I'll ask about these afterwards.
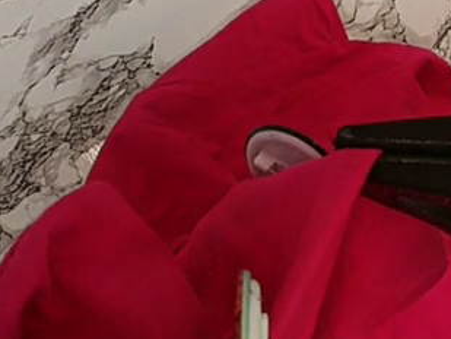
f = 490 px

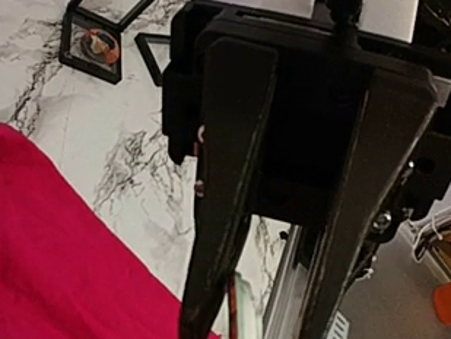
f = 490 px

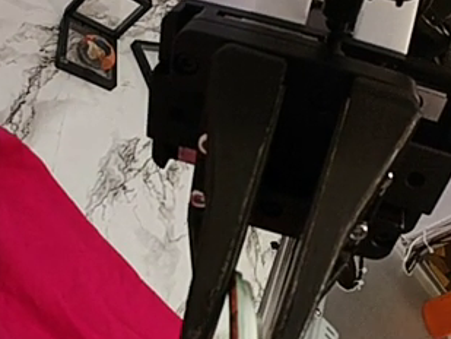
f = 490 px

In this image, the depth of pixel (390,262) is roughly 31.7 inches.
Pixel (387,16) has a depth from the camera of 6.6 inches.
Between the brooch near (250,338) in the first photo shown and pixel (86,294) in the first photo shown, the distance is 1.6 inches.
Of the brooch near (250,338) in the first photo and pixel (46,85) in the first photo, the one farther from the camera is pixel (46,85) in the first photo.
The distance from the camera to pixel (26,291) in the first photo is 3.9 inches.
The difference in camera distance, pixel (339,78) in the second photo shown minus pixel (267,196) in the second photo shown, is -1.2 inches.
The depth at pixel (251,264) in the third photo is 21.1 inches.
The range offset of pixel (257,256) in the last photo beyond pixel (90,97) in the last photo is 3.0 inches.
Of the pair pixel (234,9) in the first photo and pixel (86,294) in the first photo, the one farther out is pixel (234,9) in the first photo.
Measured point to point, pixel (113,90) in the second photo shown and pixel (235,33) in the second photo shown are 14.6 inches apart.
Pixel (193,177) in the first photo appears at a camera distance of 10.7 inches.
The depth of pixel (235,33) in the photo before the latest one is 5.6 inches.
